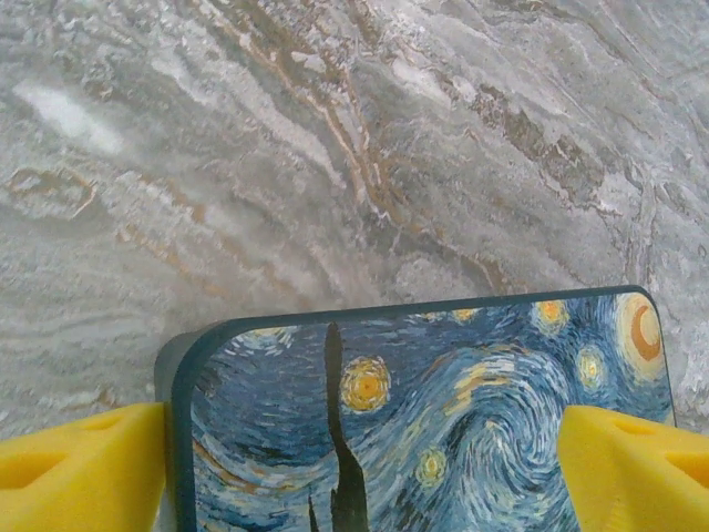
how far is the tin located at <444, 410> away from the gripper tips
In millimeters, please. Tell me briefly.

The fingertips are 25 mm from the tin located at <444, 410>.

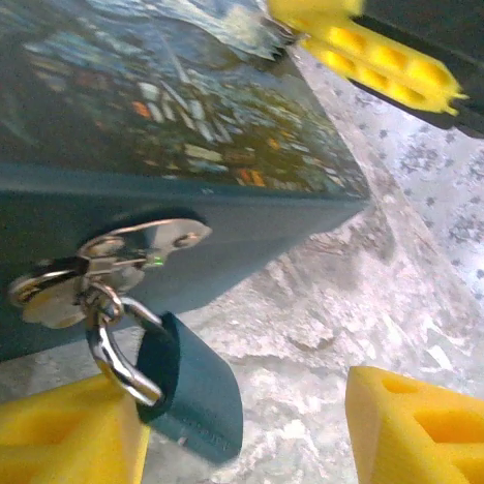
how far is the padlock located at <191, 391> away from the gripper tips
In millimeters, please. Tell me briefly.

The fingertips are 21 mm from the padlock located at <191, 391>.

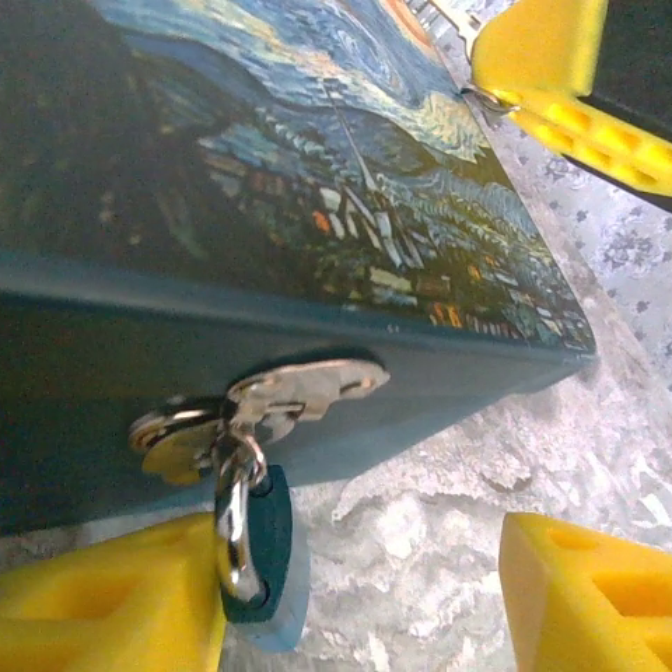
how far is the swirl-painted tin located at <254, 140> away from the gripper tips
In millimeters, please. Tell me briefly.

The fingertips are 66 mm from the swirl-painted tin located at <254, 140>.

